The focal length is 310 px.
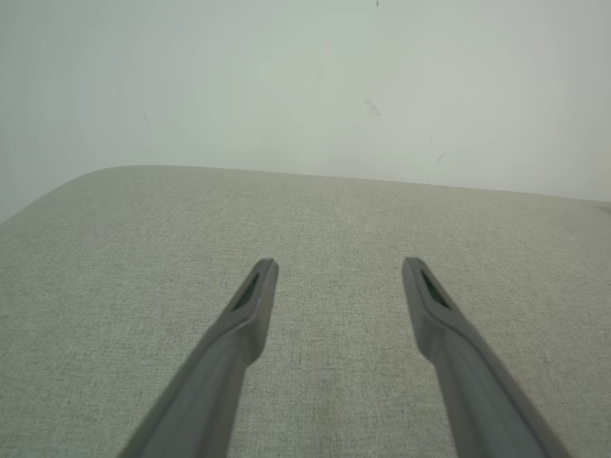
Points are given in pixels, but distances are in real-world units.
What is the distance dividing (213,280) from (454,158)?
575 mm

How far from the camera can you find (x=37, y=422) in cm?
16.7

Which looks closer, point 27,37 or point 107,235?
point 107,235

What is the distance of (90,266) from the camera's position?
0.268m

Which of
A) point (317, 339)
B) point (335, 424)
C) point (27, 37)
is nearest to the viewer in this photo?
point (335, 424)

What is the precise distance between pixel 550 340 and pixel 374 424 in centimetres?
15.1

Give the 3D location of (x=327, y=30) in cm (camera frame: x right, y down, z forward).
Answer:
(3.7, -34.1, 52.2)

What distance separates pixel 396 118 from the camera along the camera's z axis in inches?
23.49

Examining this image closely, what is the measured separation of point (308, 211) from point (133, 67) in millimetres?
470

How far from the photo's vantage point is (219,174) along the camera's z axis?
45.0 cm

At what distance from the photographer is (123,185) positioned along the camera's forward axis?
409 mm

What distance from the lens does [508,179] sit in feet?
2.161

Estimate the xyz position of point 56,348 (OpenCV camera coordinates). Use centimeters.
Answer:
(-15.4, 7.4, 20.3)

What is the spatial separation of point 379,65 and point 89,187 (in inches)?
19.34

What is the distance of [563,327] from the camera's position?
0.739 ft

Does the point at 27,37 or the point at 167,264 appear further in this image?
the point at 27,37

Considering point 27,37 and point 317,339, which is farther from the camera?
point 27,37

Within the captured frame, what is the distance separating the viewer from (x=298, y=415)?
174 millimetres

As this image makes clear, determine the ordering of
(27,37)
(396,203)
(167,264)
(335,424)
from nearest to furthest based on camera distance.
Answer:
(335,424) → (167,264) → (396,203) → (27,37)

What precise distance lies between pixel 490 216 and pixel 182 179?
1.301 ft

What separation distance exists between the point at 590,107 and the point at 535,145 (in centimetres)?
12.5

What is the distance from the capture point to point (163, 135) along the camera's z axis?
2.081 ft

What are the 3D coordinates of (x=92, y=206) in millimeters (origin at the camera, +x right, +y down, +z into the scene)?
(-234, -25, 359)
